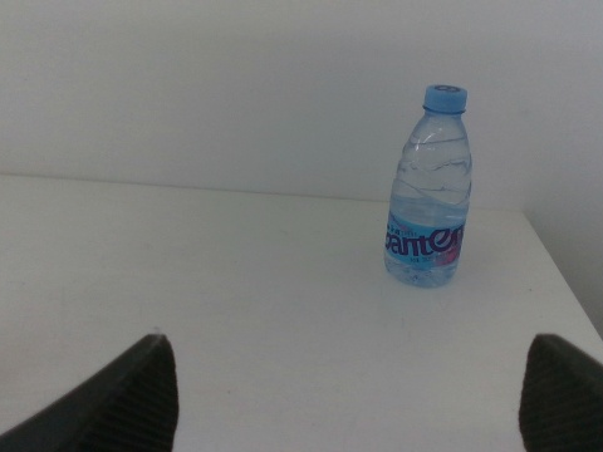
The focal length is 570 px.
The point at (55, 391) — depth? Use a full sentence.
The point at (55, 391) appears at a camera distance of 36.1 centimeters.
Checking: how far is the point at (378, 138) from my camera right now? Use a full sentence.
Relative to the camera, the point at (378, 138) sits at a depth of 62.0 centimeters.
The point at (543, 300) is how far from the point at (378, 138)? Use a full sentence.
The estimated distance from the point at (543, 300) to the point at (378, 138) is 24.2 centimeters.
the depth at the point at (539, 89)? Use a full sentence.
As far as I can tell, the point at (539, 89) is 58.1 centimeters from the camera.
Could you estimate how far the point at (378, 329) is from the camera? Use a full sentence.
The distance between the lens and the point at (378, 329) is 43.7 centimeters.
